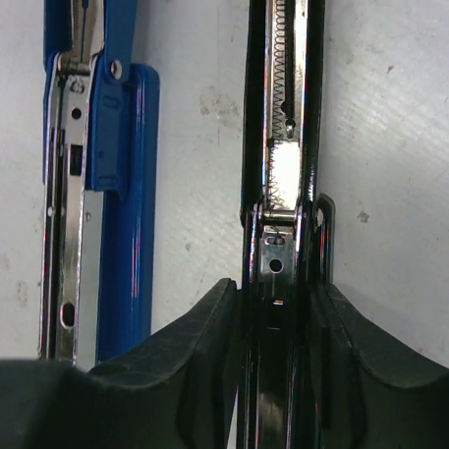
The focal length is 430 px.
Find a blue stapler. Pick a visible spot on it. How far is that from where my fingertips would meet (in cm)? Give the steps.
Where the fingertips would meet: pixel (275, 287), depth ≈ 14.9 cm
Blue stapler: pixel (103, 88), depth ≈ 14.1 cm
Ahead = object depth − fingertip depth = 14.1 − 14.9 = -0.8 cm
Right of the fingertips ≈ -5.7 cm
Down from the fingertips ≈ -6.7 cm
Straight-line distance = √(ahead² + right² + down²) = √((-0.8)² + (-5.7)² + (-6.7)²) = 8.8 cm
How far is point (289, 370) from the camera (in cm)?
13.7
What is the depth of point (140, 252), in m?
0.168
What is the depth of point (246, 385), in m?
0.140
